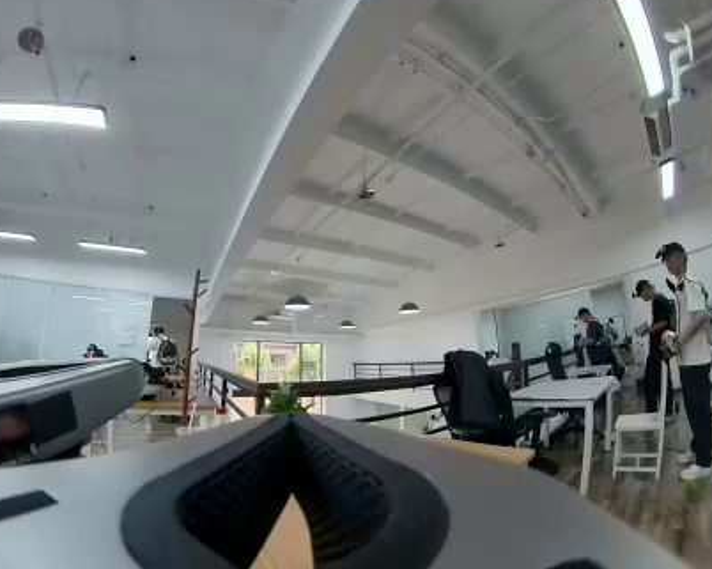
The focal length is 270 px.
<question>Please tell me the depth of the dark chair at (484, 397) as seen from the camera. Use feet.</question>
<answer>5.8</answer>
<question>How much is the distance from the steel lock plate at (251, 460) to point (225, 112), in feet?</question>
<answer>Can't see any steel lock plate</answer>
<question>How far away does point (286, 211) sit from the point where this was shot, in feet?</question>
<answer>15.0</answer>
